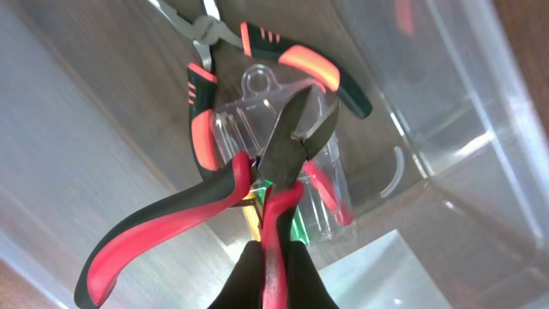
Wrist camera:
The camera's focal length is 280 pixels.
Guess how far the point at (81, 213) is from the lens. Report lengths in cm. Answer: 21.5 cm
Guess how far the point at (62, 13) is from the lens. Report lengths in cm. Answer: 17.3 cm
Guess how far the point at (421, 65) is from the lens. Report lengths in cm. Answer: 17.7 cm
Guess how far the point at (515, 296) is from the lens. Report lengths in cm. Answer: 11.6 cm
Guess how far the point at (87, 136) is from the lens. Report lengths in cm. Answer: 19.7 cm
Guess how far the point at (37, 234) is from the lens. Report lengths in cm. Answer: 22.2 cm
